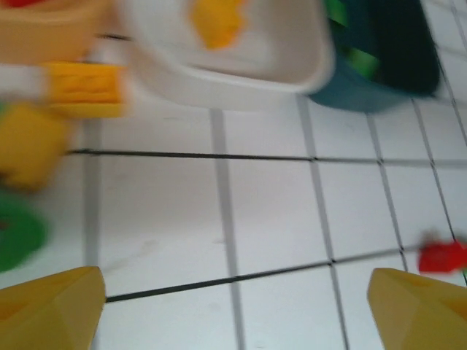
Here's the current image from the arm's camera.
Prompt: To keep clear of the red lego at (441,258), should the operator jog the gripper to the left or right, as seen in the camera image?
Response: left

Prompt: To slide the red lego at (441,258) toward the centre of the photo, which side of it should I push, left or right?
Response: right

